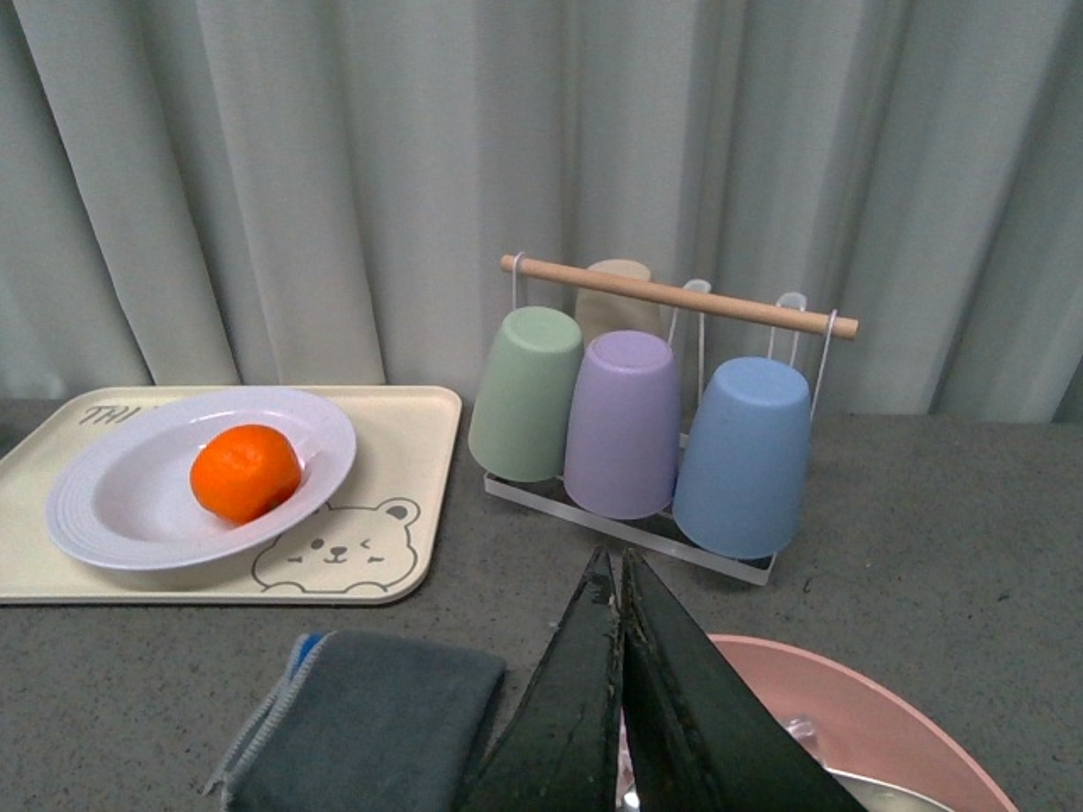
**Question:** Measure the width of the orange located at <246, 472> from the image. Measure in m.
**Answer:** 0.077

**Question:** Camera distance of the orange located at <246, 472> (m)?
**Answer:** 0.487

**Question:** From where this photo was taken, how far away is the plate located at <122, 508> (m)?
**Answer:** 0.519

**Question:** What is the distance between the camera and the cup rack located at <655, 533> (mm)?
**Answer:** 489

